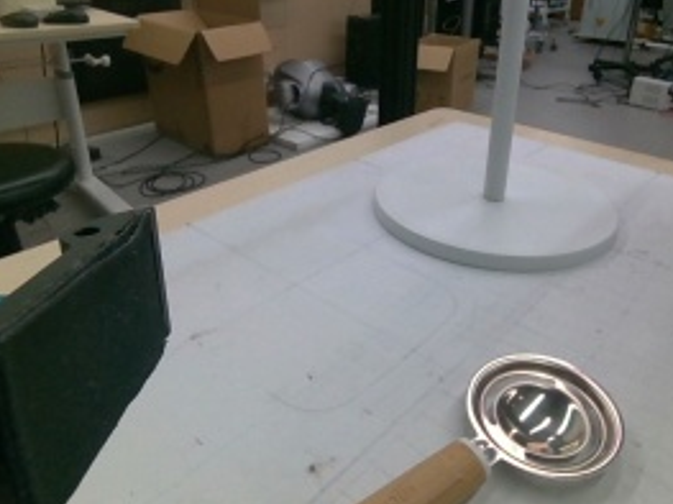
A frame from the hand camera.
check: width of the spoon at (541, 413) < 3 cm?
nope
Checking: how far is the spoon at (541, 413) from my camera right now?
27.7 cm.
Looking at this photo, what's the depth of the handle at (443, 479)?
22.5 cm.
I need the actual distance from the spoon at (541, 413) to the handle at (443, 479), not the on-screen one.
That's roughly 7.6 cm.
